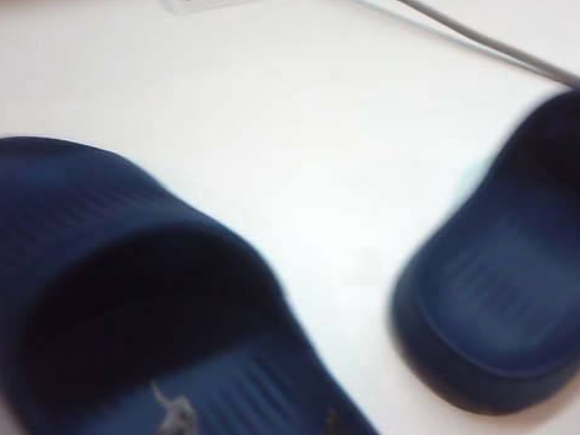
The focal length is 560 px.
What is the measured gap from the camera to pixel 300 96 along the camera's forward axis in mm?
363

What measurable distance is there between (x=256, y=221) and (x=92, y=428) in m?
0.129

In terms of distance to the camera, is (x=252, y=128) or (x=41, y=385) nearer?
(x=41, y=385)

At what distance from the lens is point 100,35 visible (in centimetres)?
38.6

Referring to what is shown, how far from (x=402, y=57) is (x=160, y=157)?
0.624 feet

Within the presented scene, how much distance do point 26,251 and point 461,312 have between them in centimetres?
17.6

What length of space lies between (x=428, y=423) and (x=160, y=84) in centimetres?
25.5

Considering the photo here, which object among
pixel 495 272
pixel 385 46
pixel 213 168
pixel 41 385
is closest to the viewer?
pixel 41 385

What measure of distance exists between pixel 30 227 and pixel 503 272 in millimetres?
203

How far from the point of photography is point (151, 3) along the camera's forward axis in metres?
0.415

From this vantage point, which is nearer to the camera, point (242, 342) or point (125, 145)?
point (242, 342)

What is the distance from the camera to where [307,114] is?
0.352 m

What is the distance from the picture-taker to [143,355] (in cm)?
22.9

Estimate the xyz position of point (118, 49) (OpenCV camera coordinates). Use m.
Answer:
(-0.115, -0.112, 0.378)

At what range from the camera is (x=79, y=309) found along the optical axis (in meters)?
0.238

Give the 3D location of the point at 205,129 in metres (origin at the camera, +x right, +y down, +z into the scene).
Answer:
(-0.051, -0.053, 0.339)

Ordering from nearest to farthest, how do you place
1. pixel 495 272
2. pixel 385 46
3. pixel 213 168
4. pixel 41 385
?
pixel 41 385 < pixel 495 272 < pixel 213 168 < pixel 385 46

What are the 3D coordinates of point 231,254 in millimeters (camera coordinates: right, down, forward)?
(-24, 15, 228)

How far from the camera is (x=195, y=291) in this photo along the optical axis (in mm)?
248

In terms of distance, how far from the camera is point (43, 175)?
23.6 centimetres

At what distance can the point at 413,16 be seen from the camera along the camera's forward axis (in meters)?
0.429

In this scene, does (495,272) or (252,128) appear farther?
(252,128)

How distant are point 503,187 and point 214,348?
6.72 inches
